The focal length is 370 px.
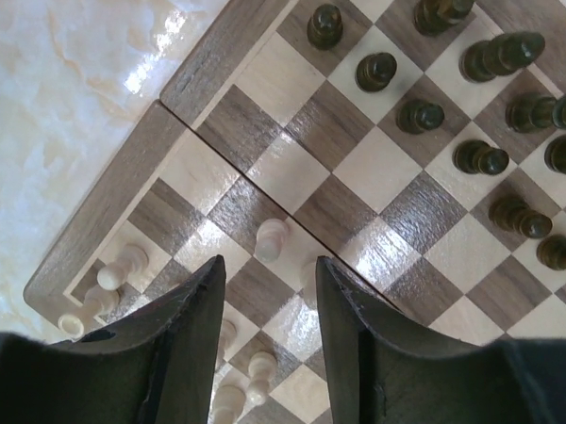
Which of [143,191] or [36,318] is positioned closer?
[143,191]

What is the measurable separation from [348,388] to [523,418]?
0.178 ft

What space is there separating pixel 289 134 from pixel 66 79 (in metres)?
0.130

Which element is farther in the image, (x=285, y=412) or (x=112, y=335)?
(x=285, y=412)

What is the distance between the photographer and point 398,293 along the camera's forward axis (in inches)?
7.41

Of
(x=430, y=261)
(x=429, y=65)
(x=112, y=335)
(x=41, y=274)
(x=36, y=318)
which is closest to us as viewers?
(x=112, y=335)

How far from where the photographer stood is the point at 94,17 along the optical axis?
19.1 centimetres

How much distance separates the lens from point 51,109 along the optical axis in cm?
20.5

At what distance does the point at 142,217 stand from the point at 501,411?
0.181 meters

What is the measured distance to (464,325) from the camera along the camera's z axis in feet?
0.623

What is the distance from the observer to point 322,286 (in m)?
0.124

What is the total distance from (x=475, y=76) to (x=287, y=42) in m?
0.081

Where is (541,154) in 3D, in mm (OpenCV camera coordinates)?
(118, -26, 167)

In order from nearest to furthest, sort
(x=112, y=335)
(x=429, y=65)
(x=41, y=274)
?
(x=112, y=335) < (x=429, y=65) < (x=41, y=274)

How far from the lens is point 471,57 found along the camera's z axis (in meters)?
0.150

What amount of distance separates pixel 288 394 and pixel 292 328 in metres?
0.043

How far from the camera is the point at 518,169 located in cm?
16.9

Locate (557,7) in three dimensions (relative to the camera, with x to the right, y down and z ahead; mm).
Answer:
(114, -85, 153)

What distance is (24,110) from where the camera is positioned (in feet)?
0.676

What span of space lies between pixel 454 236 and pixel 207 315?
13.1cm

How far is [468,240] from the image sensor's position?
0.587 ft

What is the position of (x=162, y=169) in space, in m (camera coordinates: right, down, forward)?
(-0.059, -0.021, 0.182)

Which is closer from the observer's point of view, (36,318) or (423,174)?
(423,174)
